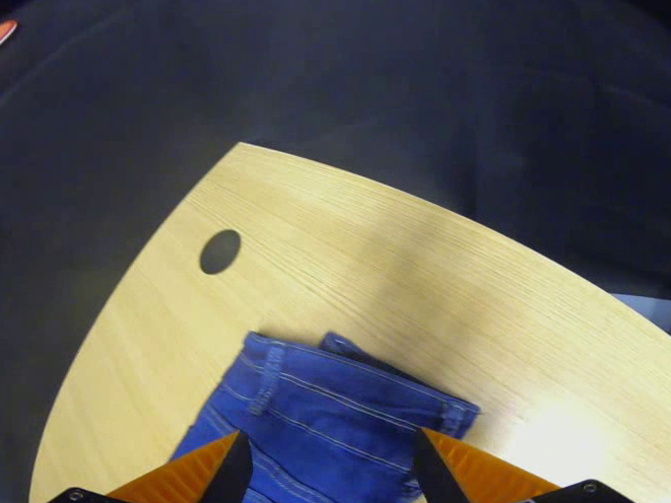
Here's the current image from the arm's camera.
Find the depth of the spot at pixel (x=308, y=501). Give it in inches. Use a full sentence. The estimated depth of the spot at pixel (x=308, y=501) from the camera is 6in.
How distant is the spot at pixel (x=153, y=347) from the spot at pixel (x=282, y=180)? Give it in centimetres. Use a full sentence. The direct distance between the spot at pixel (x=282, y=180) and the spot at pixel (x=153, y=347) works out to 25cm.
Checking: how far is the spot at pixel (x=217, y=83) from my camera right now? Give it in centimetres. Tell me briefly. The depth of the spot at pixel (x=217, y=83) is 34cm.
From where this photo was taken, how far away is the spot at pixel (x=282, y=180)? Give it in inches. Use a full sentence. Looking through the camera, the spot at pixel (x=282, y=180) is about 14in away.
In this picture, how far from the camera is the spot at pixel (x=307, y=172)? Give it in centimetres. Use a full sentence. The distance from the camera to the spot at pixel (x=307, y=172) is 34cm.
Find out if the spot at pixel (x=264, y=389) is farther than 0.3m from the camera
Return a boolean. false
